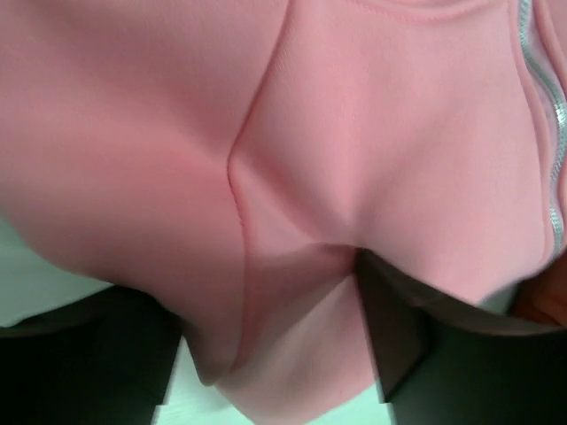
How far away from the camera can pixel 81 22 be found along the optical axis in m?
0.085

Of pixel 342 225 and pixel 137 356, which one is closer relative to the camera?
pixel 137 356

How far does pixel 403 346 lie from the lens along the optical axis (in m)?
0.090

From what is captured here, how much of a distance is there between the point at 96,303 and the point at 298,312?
0.069 m

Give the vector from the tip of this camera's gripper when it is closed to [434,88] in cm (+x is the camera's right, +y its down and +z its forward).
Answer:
(7.3, -7.5, 0.7)

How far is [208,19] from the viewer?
9.8cm

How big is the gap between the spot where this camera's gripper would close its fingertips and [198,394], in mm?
93

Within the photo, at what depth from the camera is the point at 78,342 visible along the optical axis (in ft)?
0.225

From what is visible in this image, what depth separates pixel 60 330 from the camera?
2.54 inches

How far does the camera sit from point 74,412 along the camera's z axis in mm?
71

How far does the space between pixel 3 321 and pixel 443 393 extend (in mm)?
142

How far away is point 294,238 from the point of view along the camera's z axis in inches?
4.85

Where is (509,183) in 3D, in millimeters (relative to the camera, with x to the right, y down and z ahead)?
(123, -19, 189)

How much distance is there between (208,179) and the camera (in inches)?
4.20

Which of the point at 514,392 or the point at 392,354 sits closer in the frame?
the point at 514,392

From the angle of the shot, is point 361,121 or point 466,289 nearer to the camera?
point 361,121

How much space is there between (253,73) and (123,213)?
0.191ft

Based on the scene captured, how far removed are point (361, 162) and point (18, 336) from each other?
0.387ft

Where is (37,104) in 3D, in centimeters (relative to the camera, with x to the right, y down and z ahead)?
(-6.3, -2.9, 8.6)

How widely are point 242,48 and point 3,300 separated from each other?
118 millimetres

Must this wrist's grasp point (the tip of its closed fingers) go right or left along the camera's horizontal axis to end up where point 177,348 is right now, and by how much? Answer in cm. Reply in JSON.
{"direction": "left", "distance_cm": 3.5}

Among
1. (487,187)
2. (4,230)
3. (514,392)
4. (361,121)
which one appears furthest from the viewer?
(487,187)

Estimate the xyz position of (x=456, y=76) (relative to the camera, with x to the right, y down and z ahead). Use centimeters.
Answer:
(8.1, -6.7, 16.3)

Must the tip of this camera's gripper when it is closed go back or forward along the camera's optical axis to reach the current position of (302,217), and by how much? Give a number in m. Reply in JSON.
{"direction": "back", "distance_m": 0.025}

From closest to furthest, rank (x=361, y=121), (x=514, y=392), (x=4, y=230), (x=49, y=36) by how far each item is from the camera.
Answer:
(x=514, y=392), (x=49, y=36), (x=4, y=230), (x=361, y=121)

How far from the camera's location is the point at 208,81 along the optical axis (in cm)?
10.3
